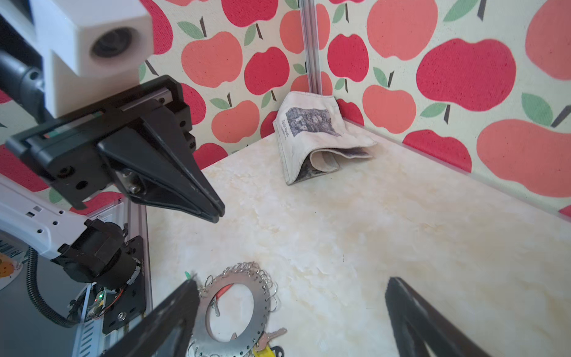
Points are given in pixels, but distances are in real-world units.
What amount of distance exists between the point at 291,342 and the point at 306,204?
0.854 feet

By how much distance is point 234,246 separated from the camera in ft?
1.550

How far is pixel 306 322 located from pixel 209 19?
2.405ft

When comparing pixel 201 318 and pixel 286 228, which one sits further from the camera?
pixel 286 228

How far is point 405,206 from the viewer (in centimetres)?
45.2

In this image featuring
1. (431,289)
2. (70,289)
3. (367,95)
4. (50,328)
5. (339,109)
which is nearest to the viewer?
(431,289)

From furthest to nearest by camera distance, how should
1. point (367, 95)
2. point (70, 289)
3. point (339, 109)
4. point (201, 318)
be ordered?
point (339, 109), point (367, 95), point (70, 289), point (201, 318)

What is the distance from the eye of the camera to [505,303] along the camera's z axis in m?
0.302

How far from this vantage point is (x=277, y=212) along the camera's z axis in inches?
20.34

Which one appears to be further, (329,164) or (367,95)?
(367,95)

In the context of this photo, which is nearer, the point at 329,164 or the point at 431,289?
the point at 431,289

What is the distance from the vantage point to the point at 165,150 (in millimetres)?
143

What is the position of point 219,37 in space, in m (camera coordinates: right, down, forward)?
(-0.196, -0.399, 0.615)

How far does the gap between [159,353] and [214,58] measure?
0.710 m

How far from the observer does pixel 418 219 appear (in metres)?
0.425

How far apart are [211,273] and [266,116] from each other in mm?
574

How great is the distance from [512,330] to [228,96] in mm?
813

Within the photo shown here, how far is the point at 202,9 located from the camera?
56.4cm

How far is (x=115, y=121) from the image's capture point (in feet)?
0.444

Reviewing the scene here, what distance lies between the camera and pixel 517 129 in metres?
0.392

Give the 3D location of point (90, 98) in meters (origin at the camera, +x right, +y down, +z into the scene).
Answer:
(-0.127, -0.049, 0.137)

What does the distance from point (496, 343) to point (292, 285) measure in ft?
0.966

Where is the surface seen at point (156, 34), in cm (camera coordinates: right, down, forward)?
(-33.9, -35.5, 54.2)
